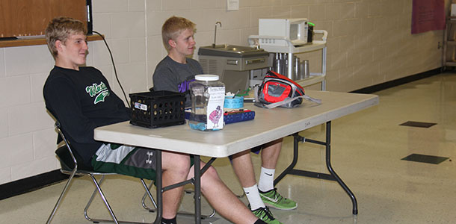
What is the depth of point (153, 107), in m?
2.223
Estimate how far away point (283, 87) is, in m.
2.719
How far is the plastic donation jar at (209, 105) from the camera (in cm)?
215.8
